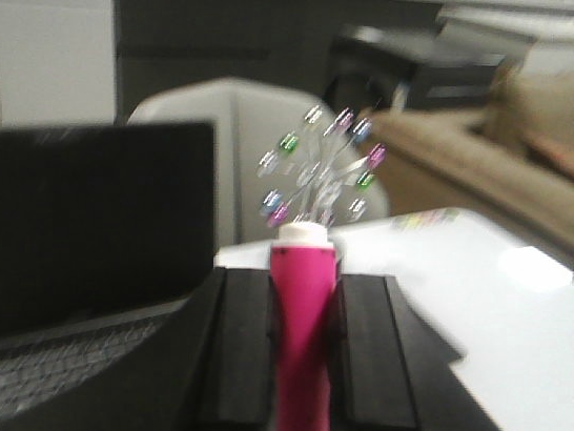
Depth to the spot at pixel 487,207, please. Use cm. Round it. 132
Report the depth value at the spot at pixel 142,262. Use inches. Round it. 23
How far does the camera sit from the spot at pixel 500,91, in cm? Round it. 160
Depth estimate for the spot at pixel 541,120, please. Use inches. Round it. 63
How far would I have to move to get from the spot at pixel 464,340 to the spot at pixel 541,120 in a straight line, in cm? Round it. 125
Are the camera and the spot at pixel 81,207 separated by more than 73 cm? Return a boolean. False
